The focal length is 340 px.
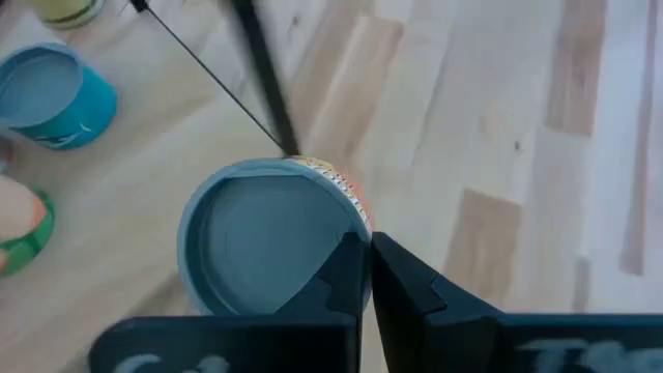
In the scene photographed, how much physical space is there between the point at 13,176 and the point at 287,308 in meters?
0.283

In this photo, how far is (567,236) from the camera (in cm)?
25.2

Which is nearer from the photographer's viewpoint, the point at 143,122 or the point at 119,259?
the point at 119,259

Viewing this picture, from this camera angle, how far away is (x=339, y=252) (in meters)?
0.090

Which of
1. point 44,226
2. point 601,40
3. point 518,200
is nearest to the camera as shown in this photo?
point 44,226

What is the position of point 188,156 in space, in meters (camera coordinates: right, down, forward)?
(-0.103, -0.023, 0.236)

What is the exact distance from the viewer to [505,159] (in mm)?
274

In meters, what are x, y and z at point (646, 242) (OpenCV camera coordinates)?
(0.234, 0.040, 0.249)

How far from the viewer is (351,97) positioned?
296 mm

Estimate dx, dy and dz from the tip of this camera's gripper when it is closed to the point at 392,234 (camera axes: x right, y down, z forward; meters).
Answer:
(0.034, 0.015, 0.149)

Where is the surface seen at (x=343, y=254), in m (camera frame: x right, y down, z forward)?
(0.002, 0.017, 0.088)

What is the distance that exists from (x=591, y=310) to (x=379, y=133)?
0.665 feet

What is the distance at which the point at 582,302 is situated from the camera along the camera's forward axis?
0.781ft

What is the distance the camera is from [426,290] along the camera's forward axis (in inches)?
2.65

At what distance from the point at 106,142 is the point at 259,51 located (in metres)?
0.187

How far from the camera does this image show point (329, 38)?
12.50 inches

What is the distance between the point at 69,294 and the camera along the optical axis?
0.209m

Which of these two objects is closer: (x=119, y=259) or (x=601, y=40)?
(x=119, y=259)

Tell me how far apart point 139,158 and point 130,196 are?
0.029 meters

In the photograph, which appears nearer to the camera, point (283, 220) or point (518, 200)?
point (283, 220)

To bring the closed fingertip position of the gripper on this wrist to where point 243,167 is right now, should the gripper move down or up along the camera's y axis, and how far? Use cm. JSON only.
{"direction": "up", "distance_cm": 2.6}

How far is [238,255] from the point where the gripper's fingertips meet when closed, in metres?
0.042

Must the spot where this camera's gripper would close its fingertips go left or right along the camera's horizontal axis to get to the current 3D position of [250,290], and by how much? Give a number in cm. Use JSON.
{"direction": "left", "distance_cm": 3.8}

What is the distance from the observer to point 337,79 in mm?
303

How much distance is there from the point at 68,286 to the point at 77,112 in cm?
11.2

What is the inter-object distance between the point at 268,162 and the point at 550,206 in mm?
246

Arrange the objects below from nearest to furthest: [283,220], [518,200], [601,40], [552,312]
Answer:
[283,220] → [552,312] → [518,200] → [601,40]
